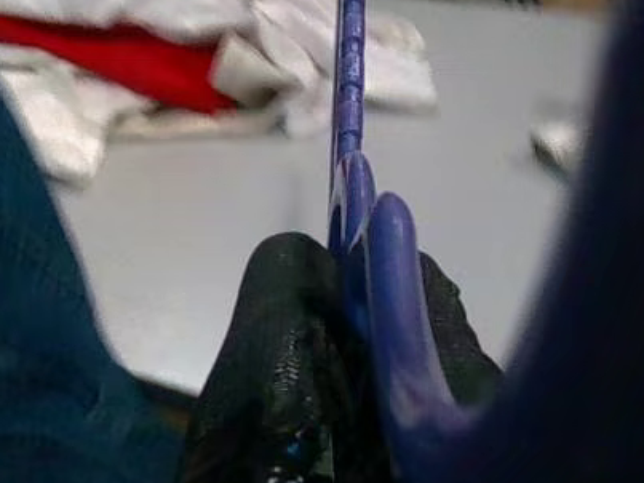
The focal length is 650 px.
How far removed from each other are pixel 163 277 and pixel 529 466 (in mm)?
279

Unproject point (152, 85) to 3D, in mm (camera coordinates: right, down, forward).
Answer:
(-126, -115, 468)

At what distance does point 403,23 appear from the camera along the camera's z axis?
667 mm

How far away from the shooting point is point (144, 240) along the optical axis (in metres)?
0.354

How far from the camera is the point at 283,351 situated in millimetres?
67

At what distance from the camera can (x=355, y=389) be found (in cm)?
7.0

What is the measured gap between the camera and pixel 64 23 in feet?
1.505

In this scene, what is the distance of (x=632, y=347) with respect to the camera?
6.4cm

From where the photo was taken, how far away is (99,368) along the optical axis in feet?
0.889

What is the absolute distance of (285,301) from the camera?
0.075 metres

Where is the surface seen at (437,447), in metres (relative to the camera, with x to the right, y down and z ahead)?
(0.012, 0.021, 0.069)

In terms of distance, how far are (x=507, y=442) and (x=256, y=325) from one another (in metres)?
0.028

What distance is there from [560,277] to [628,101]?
0.020 m

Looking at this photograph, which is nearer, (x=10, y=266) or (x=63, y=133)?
(x=10, y=266)

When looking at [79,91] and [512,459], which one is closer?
[512,459]

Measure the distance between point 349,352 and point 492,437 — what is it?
1.7 centimetres

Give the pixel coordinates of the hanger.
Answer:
[350,122]

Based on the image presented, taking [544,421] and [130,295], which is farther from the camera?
[130,295]
